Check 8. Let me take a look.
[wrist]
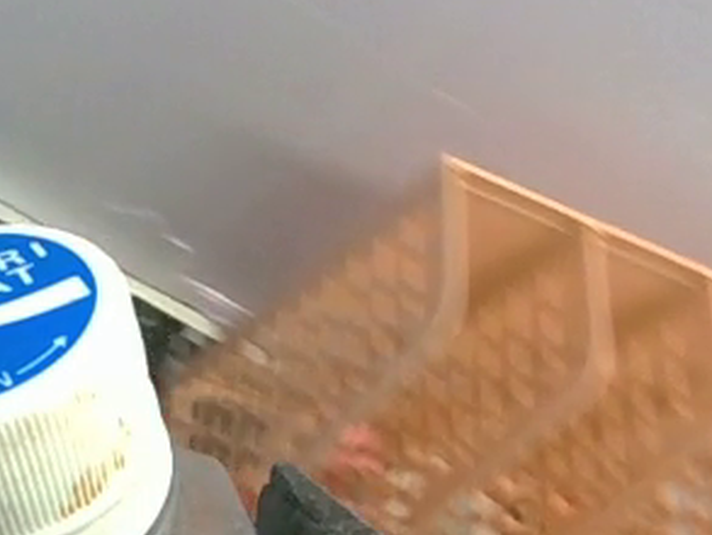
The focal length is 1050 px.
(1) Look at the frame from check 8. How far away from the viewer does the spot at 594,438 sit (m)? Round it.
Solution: 0.60
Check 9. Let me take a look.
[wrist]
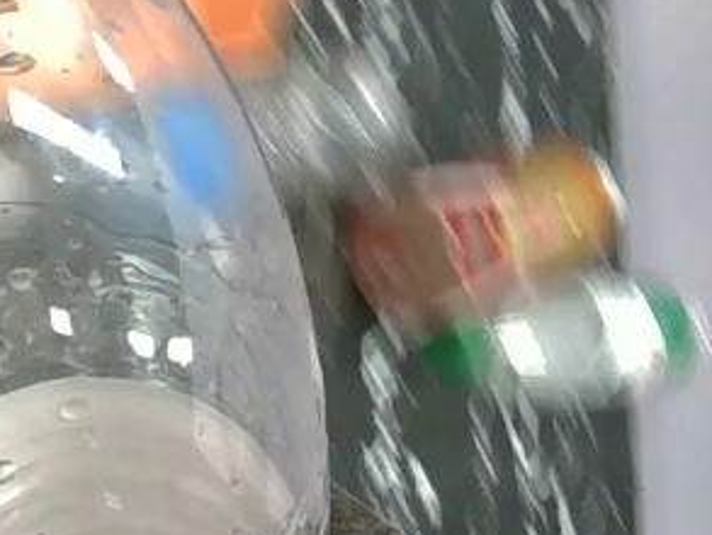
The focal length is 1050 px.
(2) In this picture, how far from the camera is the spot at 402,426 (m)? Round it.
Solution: 0.59
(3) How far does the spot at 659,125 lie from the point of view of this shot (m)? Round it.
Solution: 0.78
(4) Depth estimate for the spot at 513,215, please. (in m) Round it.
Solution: 0.55
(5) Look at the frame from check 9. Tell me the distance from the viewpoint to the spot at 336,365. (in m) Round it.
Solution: 0.55
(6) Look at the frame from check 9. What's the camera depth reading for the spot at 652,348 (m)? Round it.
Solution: 0.65
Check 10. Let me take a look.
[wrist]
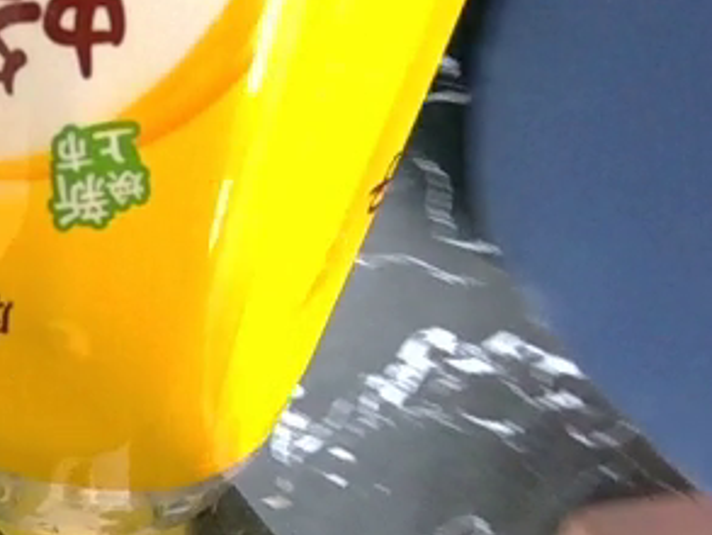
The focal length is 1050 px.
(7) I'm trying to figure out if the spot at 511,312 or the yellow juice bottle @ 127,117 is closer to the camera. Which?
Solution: yellow juice bottle @ 127,117
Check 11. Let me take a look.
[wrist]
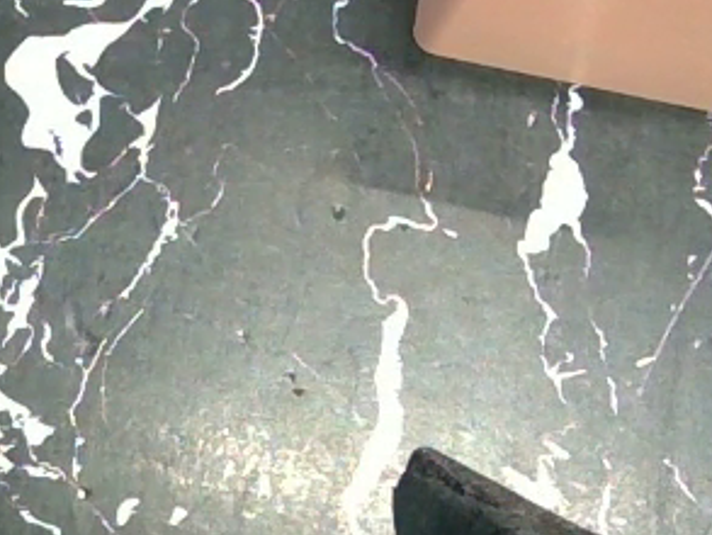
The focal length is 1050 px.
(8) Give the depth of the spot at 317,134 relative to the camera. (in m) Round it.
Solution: 0.27
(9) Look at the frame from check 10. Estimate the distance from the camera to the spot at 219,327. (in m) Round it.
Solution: 0.09
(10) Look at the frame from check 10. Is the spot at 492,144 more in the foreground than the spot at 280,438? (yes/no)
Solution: Yes
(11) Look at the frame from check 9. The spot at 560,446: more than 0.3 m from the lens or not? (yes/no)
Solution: Yes
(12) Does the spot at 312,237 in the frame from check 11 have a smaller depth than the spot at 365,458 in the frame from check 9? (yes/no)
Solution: Yes
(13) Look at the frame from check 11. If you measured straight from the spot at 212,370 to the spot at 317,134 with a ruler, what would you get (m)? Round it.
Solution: 0.06
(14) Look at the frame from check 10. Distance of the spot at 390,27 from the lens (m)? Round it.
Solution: 0.08
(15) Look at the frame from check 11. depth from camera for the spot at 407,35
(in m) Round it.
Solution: 0.28
